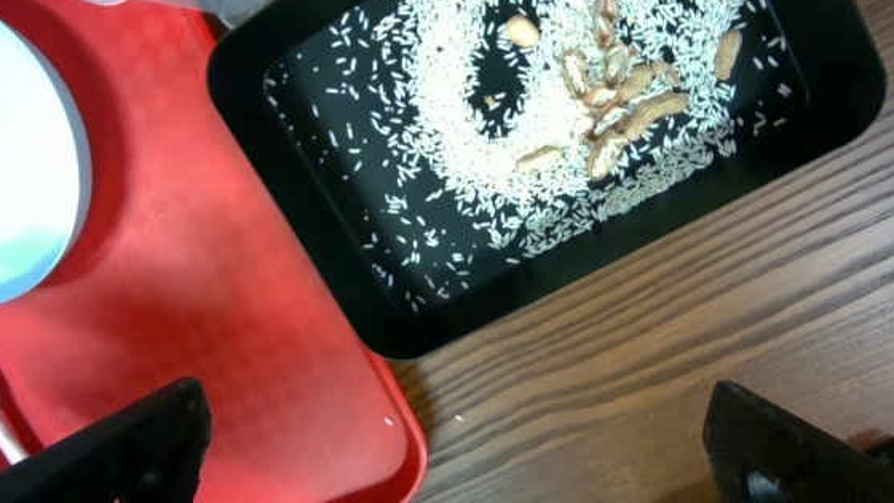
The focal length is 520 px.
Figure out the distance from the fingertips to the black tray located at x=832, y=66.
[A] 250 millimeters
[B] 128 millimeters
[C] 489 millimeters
A
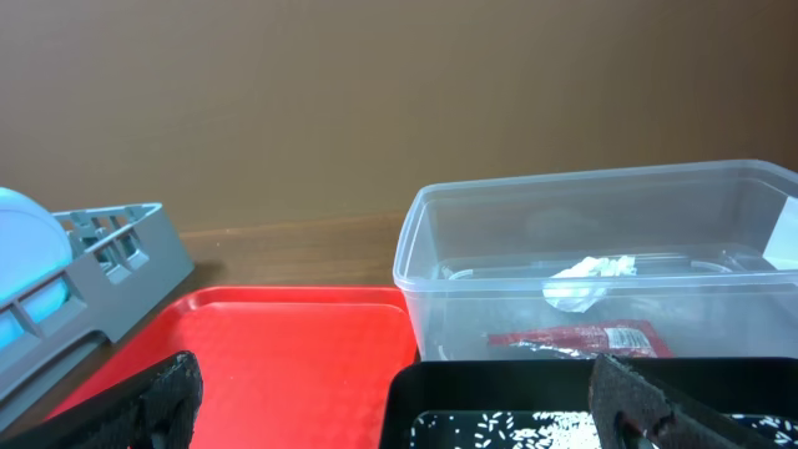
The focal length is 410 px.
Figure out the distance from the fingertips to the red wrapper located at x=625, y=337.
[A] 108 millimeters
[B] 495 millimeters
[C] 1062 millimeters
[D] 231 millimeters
D
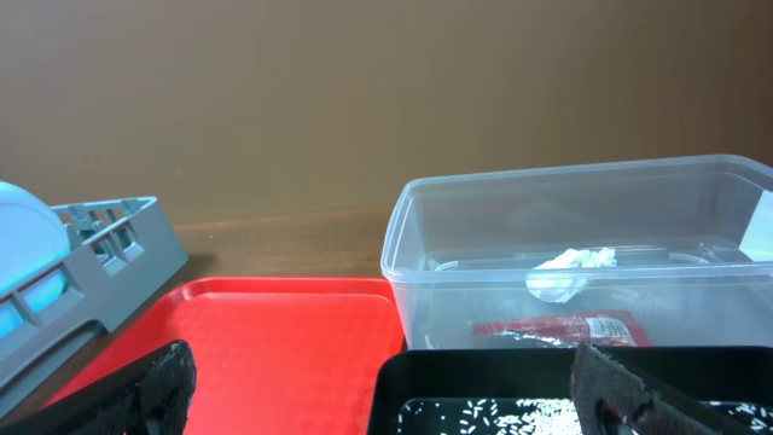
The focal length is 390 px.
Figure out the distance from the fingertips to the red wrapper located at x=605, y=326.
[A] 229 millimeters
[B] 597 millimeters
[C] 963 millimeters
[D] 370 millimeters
A
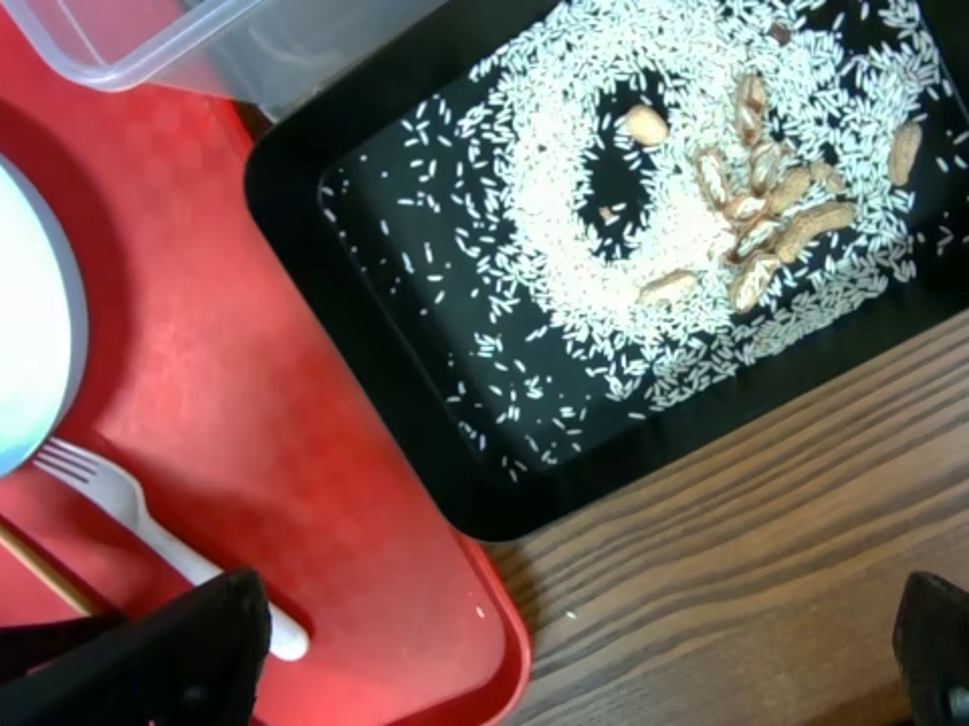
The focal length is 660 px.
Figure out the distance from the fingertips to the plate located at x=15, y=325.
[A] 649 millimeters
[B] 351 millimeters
B
